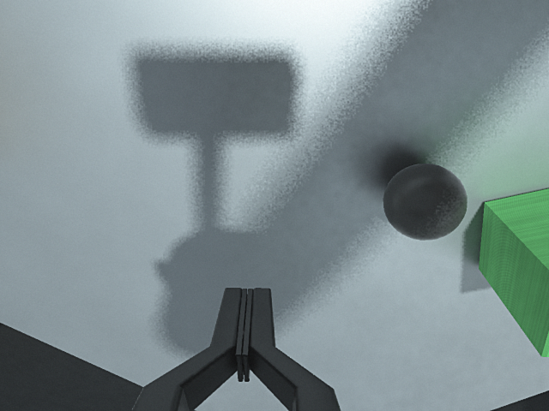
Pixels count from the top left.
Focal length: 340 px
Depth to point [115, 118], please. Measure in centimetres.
16.9 centimeters

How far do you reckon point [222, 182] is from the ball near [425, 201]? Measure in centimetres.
10.5 centimeters

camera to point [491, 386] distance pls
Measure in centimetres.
31.7 centimeters

